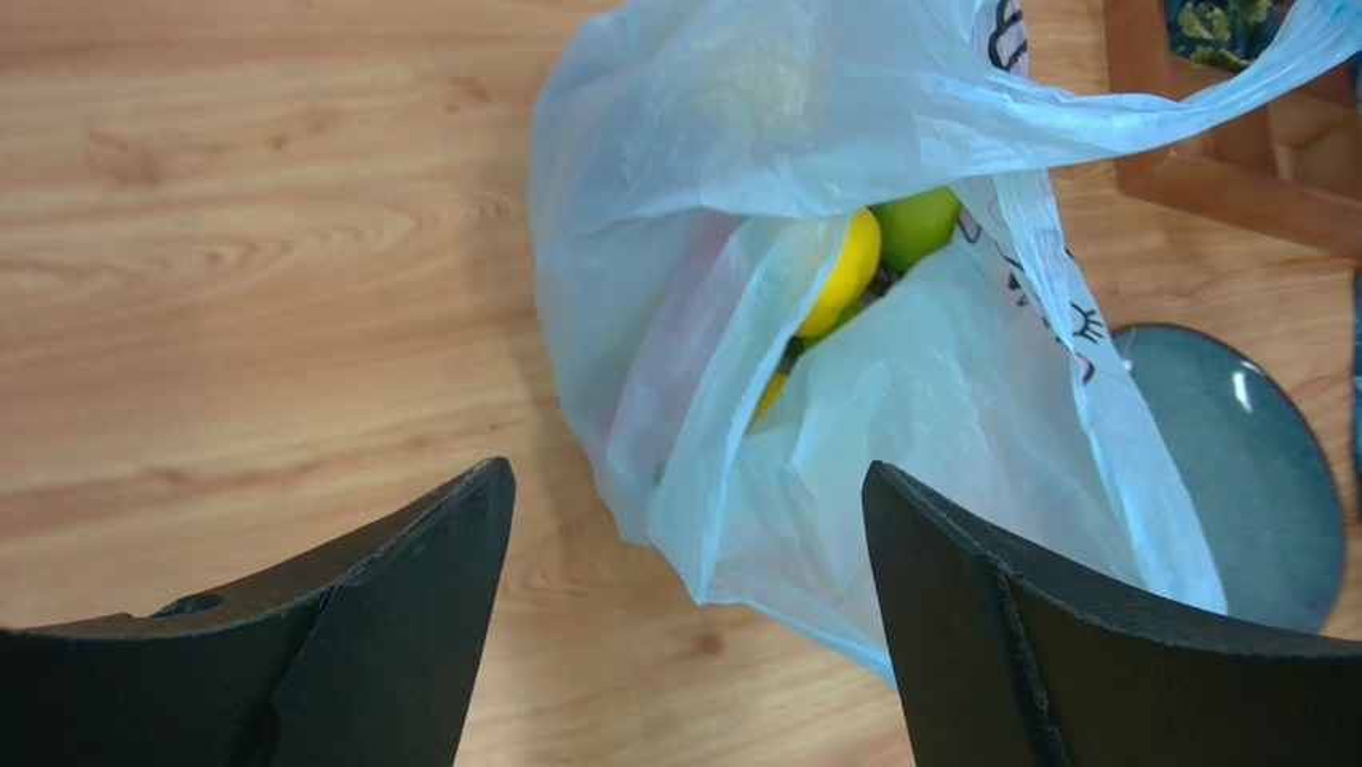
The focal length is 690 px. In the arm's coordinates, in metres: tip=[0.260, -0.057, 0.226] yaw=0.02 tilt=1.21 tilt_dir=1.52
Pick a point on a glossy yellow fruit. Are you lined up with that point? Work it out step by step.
Glossy yellow fruit: pixel (857, 275)
Spot straight below the gripper: (605, 557)
Offset right in the image ≈ 0.107 m
Offset up in the image ≈ 0.129 m
Image right, in the arm's axes = (cos(yaw), sin(yaw)) = (cos(0.02), sin(0.02)) = (1.000, 0.020)
Image up, in the arm's axes = (-sin(yaw), cos(yaw)) = (-0.020, 1.000)
Move = offset right * image right + offset up * image up = 0.107 * (1.000, 0.020) + 0.129 * (-0.020, 1.000) = (0.104, 0.131) m
New position = tip + move = (0.260, -0.057) + (0.104, 0.131) = (0.364, 0.074) m
Distance to move = sqrt(0.104^2 + 0.131^2) = 0.167 m
Lined up (within 0.02 m)? 0.167 >= 0.02, so no
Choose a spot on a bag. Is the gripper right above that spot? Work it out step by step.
Bag: pixel (744, 115)
Spot straight below the gripper: (605, 557)
Offset right in the image ≈ 0.030 m
Offset up in the image ≈ 0.146 m
Image right, in the arm's axes = (cos(yaw), sin(yaw)) = (cos(0.02), sin(0.02)) = (1.000, 0.020)
Image up, in the arm's axes = (-sin(yaw), cos(yaw)) = (-0.020, 1.000)
Move = offset right * image right + offset up * image up = 0.030 * (1.000, 0.020) + 0.146 * (-0.020, 1.000) = (0.027, 0.147) m
New position = tip + move = (0.260, -0.057) + (0.027, 0.147) = (0.287, 0.090) m
Distance to move = sqrt(0.027^2 + 0.147^2) = 0.149 m
Lined up (within 0.02 m)? 0.149 >= 0.02, so no
